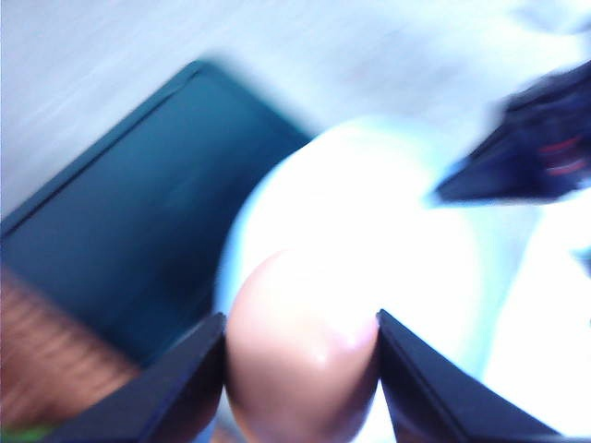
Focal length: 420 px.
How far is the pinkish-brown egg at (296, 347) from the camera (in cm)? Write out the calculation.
Real size ≈ 3.7 cm
Edges: (227, 347), (375, 347)
Size in the image = 375 − 227 = 148 px
Distance = focal length × real size / size in the image = 420 × 3.7 / 148 = 10.5 cm
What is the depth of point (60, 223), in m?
0.332
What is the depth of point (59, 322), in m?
0.261
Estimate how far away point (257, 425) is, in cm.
9.7
